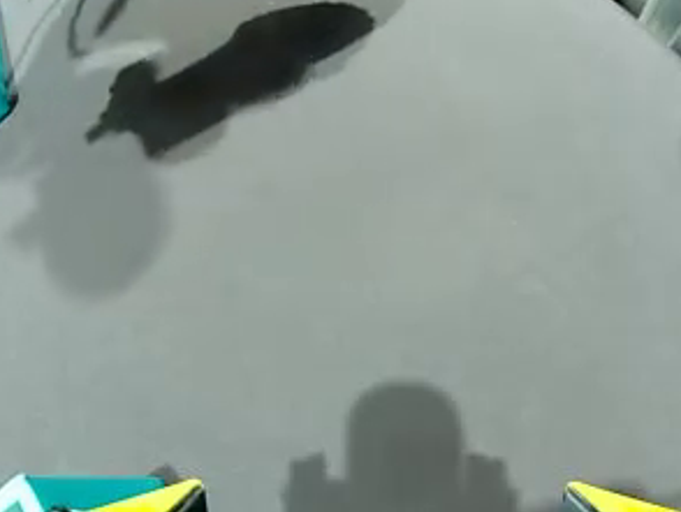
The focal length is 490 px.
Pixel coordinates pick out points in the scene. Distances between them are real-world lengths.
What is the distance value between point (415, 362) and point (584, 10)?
1.384 ft

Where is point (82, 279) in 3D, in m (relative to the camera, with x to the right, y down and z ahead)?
(-0.197, 0.012, 0.336)

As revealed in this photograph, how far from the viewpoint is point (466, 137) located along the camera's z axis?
36.7 centimetres

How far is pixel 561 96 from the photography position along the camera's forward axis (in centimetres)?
38.4

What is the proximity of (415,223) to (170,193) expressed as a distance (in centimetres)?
18.6

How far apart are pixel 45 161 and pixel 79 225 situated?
0.309 ft

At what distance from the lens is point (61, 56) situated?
1.454 ft

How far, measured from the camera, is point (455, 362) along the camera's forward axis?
0.298 m

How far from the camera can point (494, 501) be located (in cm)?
26.0

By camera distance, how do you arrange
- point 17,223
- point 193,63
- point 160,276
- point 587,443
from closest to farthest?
point 587,443
point 160,276
point 17,223
point 193,63

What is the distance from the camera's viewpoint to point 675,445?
262 mm

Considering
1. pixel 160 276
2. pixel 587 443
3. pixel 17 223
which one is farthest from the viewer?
pixel 17 223

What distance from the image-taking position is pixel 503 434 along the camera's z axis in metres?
0.277

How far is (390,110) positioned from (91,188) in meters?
0.251

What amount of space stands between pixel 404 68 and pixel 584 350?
10.70 inches

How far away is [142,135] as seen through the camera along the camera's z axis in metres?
0.385

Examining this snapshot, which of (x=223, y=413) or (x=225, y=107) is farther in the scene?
(x=225, y=107)

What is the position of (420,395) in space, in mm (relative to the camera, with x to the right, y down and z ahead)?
(48, 85, 291)

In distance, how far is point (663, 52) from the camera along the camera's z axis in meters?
0.413

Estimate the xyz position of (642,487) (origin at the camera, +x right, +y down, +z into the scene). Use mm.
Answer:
(199, 152, 253)

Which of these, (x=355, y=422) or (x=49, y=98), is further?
(x=49, y=98)

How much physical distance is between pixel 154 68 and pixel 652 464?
1.722 feet

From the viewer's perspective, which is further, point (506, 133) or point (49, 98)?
point (49, 98)
